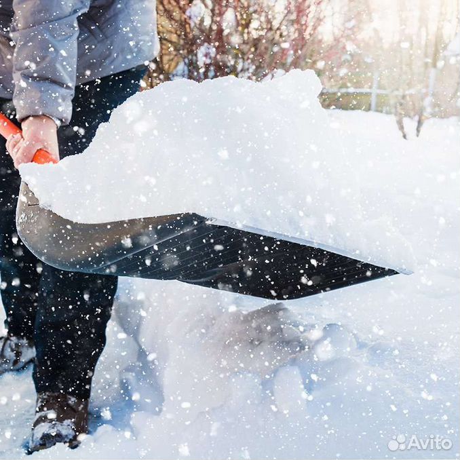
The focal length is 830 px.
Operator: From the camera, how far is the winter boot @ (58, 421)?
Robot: 1.97 metres.
